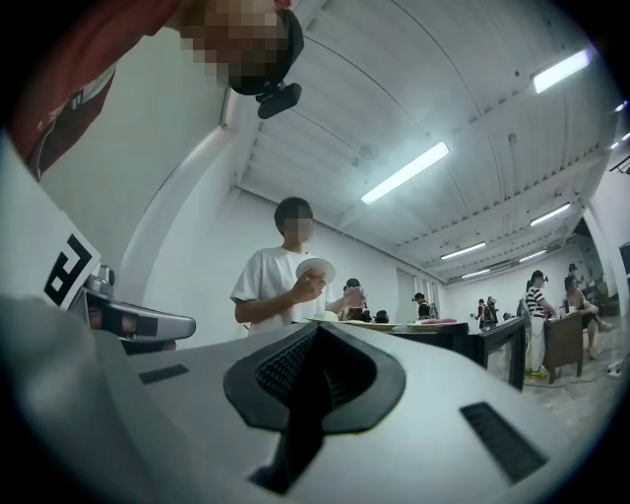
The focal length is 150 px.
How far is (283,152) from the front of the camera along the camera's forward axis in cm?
172.4

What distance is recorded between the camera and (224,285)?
1638 mm

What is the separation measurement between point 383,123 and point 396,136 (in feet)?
0.72

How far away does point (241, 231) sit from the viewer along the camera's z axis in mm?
1968

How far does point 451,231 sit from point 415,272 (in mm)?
1794

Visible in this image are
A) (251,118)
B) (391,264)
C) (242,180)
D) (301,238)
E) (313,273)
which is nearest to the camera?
(313,273)

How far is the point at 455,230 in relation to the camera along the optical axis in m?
2.53

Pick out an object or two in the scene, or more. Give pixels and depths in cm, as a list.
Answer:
- bowl [315, 263]: 53.3 cm

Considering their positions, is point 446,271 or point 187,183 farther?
point 446,271

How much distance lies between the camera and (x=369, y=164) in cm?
176.7

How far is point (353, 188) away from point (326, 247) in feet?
3.65

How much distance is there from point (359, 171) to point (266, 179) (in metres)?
1.42

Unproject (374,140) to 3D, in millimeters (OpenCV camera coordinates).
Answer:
(638, -1272, 1457)

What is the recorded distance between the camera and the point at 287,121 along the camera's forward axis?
1.36 metres

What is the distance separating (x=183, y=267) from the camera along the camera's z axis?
1.08 meters

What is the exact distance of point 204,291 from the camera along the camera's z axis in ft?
4.85

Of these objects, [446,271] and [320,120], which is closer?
[320,120]

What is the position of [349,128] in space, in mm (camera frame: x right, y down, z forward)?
(335, -1346, 1379)
